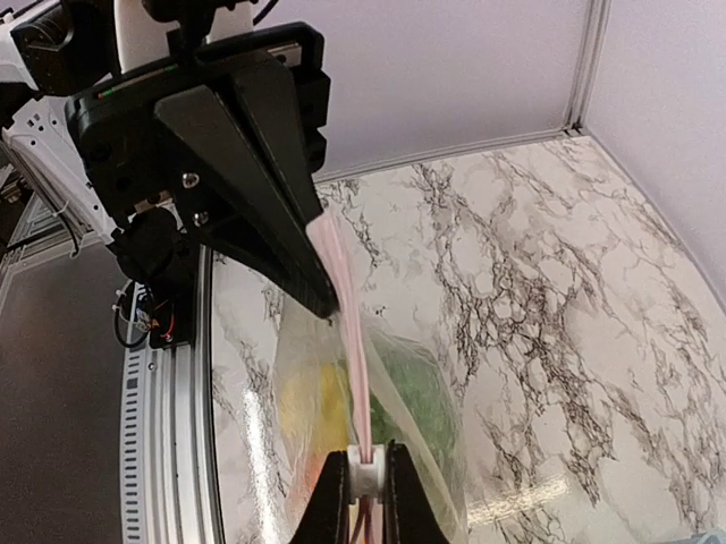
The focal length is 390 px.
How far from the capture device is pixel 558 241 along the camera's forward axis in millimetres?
497

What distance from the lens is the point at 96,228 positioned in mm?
386

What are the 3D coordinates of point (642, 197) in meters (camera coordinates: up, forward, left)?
(0.119, 0.524, -0.483)

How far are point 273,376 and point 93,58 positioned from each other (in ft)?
1.214

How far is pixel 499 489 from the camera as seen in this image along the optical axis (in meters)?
0.331

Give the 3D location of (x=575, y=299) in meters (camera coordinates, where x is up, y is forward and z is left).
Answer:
(-0.039, 0.442, -0.282)

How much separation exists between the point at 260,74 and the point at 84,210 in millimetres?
386

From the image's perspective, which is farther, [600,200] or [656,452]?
[600,200]

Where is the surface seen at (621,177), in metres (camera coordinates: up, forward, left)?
(0.159, 0.557, -0.463)

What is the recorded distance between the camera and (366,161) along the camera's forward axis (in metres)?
0.682

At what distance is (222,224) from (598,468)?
422mm

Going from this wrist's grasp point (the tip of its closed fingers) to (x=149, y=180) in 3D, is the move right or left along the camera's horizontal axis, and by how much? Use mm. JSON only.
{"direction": "left", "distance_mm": 76}

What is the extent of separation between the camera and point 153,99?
0.101 m

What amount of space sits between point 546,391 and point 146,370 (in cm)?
49.4

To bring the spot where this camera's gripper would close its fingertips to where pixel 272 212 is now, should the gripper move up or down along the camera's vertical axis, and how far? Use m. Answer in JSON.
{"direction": "up", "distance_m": 0.067}

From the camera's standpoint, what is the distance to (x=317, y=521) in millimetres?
64

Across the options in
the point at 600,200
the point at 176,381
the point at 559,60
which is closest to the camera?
the point at 176,381

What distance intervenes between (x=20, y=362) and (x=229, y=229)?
0.657m

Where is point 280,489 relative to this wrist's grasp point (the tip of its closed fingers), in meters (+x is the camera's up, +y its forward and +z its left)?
(-0.177, 0.266, 0.077)

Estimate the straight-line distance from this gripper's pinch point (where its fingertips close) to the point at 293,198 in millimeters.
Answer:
74

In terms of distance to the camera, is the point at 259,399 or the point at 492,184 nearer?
the point at 259,399

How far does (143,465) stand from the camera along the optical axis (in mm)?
383

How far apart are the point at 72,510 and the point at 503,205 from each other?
741 millimetres

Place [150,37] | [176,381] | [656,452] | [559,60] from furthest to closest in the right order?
[559,60], [176,381], [656,452], [150,37]

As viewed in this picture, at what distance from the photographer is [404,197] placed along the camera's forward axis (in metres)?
0.583

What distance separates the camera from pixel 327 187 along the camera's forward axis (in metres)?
0.620

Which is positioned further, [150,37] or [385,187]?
[385,187]
